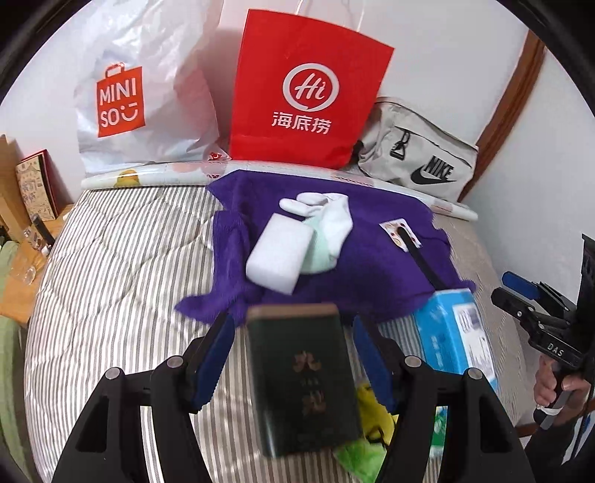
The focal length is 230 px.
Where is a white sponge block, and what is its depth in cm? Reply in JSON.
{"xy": [275, 260], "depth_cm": 21.8}
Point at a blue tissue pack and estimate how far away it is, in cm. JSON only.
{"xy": [455, 344], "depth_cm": 20.1}
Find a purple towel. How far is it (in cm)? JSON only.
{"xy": [376, 281], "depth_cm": 29.2}
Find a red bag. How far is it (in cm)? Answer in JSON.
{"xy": [308, 79], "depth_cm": 26.3}
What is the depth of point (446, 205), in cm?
43.6
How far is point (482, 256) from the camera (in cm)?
43.2
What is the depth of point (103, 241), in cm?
23.1
